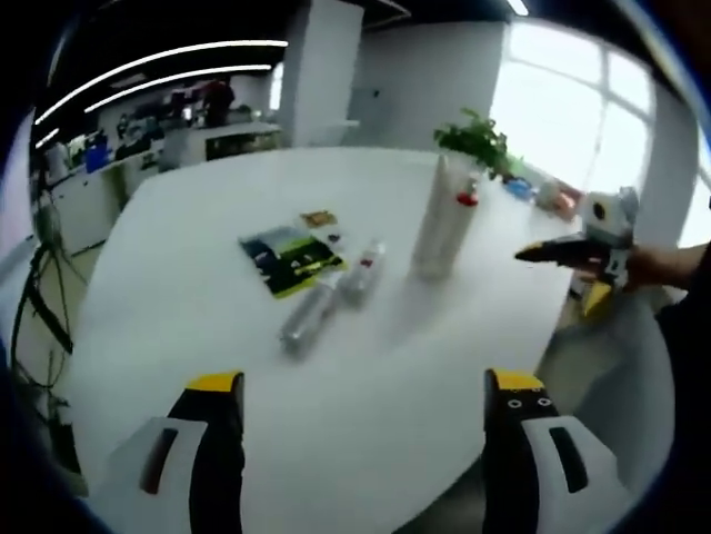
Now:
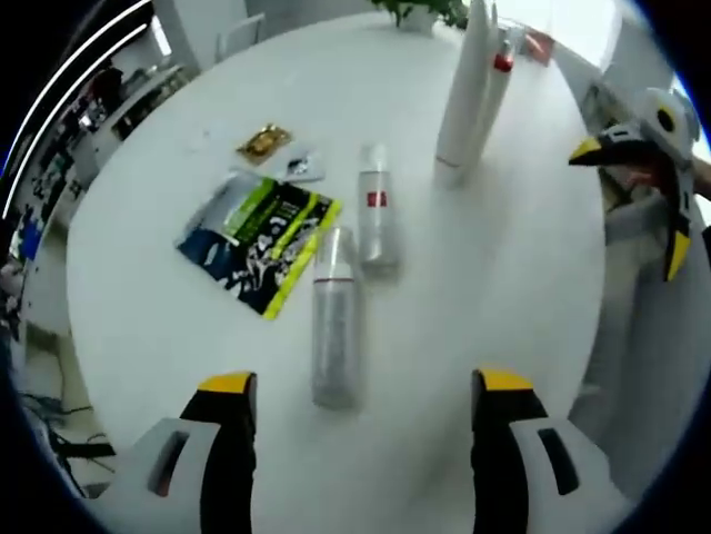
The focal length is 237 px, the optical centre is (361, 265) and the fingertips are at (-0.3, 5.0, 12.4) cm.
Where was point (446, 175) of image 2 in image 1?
[416, 267]
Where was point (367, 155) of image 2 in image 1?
[374, 244]
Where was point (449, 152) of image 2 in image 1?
[419, 252]
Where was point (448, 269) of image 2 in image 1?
[394, 317]
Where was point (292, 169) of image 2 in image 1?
[330, 239]
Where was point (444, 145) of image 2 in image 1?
[417, 247]
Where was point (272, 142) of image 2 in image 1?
[325, 220]
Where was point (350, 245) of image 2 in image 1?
[341, 282]
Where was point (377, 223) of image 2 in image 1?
[361, 273]
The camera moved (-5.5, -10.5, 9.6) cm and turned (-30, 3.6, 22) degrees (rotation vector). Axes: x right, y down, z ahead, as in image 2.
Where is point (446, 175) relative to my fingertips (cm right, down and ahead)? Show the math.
Same point in image 1: (416, 267)
Lens distortion: too large to triangulate
Depth ≈ 19.7 cm
Right of the camera ≈ 7.8 cm
Down from the camera ≈ -8.4 cm
Offset = (right, down, depth) − fingertips = (7.8, -8.4, 19.7) − (-0.3, 5.0, 12.4) = (8.1, -13.4, 7.3) cm
Between the fingers? no
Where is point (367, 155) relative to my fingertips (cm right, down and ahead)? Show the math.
Same point in image 1: (374, 244)
Lens distortion: too large to triangulate
Depth ≈ 20.2 cm
Right of the camera ≈ 0.6 cm
Down from the camera ≈ -10.2 cm
Offset = (right, down, depth) − fingertips = (0.6, -10.2, 20.2) − (-0.3, 5.0, 12.4) = (0.9, -15.2, 7.8) cm
Between the fingers? no
